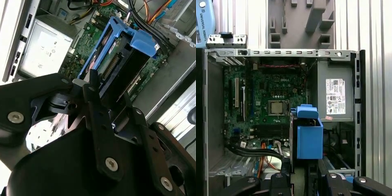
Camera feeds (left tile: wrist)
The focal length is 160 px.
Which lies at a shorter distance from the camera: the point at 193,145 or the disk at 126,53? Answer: the disk at 126,53
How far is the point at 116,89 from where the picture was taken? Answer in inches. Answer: 5.1 in
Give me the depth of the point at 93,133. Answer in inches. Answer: 3.0 in
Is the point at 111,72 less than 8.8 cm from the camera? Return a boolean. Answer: false
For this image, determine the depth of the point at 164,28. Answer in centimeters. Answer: 40.1 cm
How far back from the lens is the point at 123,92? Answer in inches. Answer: 5.2 in
